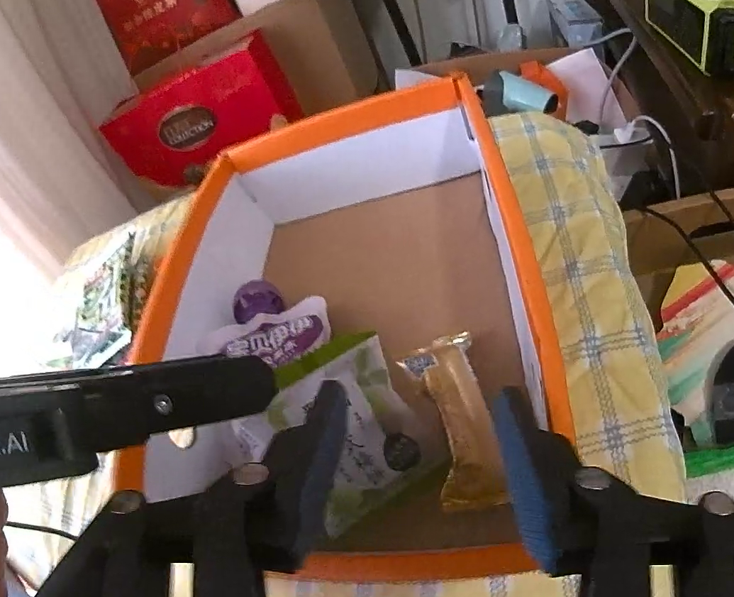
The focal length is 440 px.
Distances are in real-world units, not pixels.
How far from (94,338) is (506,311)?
1.002ft

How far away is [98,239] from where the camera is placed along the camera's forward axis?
0.475 meters

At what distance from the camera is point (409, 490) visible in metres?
0.179

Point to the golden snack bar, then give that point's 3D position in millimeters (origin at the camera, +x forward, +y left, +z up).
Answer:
[464,419], at (174, -40, -51)

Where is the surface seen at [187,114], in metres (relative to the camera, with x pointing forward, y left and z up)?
(0.610, 0.293, 0.285)

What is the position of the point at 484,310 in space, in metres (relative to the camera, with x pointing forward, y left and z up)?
(0.223, -0.062, -0.007)

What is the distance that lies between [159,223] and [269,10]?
0.397m

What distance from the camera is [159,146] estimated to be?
0.660 m

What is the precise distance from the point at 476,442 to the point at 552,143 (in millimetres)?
224

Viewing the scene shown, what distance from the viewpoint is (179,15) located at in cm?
56.7

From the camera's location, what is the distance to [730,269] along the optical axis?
313mm

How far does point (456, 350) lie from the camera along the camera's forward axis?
0.647 ft

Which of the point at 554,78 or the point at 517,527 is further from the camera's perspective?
the point at 554,78

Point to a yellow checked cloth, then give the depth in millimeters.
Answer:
[602,320], 194 millimeters

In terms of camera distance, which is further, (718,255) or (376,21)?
(376,21)

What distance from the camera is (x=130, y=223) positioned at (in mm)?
450

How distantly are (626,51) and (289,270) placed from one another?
61.8 cm

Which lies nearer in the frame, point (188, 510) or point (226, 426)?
point (188, 510)

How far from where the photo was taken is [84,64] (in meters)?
0.571
